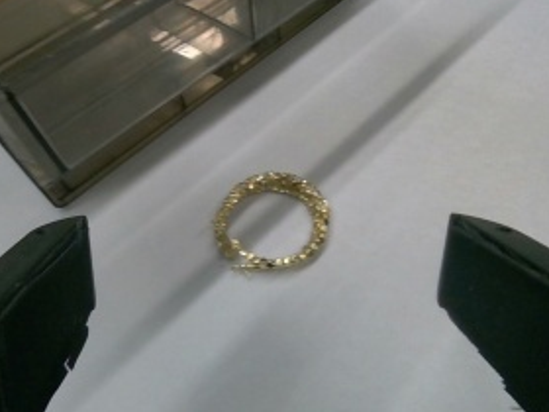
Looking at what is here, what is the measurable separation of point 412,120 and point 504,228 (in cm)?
12.8

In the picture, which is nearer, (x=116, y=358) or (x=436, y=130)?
(x=116, y=358)

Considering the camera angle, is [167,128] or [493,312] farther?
[167,128]

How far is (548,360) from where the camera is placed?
0.07 m

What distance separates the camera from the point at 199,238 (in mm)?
178

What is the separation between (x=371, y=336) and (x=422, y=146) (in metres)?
0.09

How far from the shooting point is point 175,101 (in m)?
0.21

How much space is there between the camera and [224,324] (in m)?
0.16

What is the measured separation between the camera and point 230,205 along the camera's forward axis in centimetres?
18.4

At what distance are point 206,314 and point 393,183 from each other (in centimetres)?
9.5

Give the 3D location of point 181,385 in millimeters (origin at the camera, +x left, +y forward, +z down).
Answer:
(33, 144, 63)

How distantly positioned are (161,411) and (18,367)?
0.296 ft

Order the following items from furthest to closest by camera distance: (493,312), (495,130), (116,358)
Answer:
(495,130) > (116,358) > (493,312)

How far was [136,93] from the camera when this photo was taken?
191 mm

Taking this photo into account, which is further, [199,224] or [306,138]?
[306,138]

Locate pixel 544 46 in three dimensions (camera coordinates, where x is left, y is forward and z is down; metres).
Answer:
(-0.133, 0.230, -0.079)

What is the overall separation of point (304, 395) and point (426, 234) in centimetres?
7.7

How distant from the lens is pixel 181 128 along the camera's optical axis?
21.8cm

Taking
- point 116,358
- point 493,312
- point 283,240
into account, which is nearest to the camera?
point 493,312

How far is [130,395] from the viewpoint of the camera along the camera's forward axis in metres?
0.14

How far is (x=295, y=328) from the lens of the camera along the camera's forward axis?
15.4cm

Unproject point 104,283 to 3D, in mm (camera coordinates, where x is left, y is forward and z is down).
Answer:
(70, 169, 32)

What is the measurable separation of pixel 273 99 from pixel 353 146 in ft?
0.17
